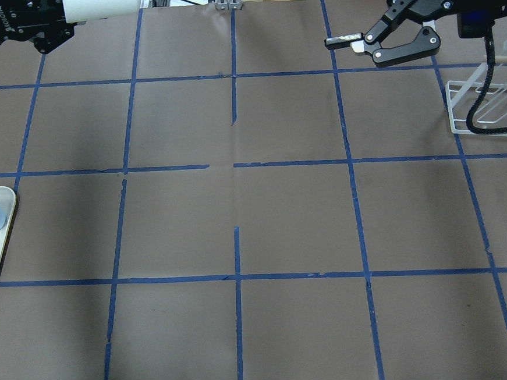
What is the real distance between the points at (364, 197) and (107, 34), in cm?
74.9
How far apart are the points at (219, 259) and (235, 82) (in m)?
0.426
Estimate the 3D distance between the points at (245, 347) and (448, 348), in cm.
35.7
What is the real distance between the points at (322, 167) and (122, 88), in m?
0.510
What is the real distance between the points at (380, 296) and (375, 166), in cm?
27.0
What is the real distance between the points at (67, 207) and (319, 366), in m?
0.586
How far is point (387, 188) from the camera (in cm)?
83.9
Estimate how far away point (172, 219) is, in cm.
83.7
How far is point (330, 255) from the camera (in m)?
0.794
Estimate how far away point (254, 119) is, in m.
0.929
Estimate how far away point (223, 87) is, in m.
0.968
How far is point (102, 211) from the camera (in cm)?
85.8
